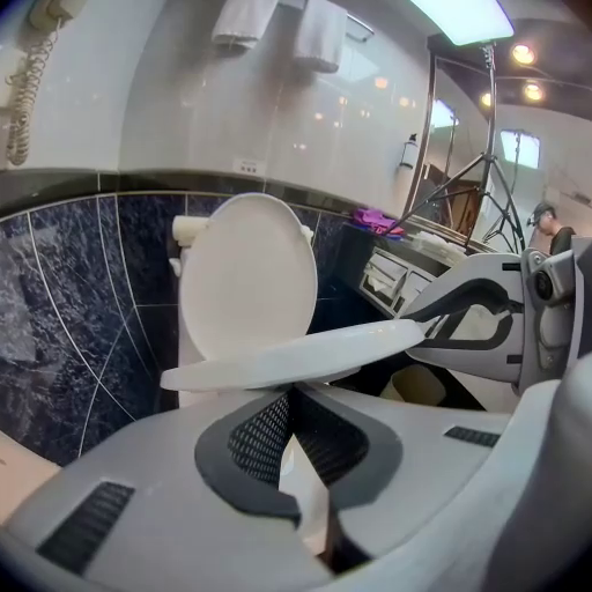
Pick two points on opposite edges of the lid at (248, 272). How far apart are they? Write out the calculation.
True size ≈ 33.4 cm
Edge pixels: (181, 289), (312, 257)
Size in the image = √((312 − 181)² + (289 − 257)²) = 135 px
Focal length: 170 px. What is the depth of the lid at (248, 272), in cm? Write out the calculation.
Distance from the camera = focal length × true size / size in the image = 170 × 33.4 / 135 = 42.1 cm
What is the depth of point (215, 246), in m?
0.367
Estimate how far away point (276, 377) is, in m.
0.086
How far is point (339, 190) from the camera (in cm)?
60.1
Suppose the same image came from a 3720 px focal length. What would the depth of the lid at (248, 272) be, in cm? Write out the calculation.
Distance from the camera = focal length × true size / size in the image = 3720 × 33.4 / 135 = 920.4 cm
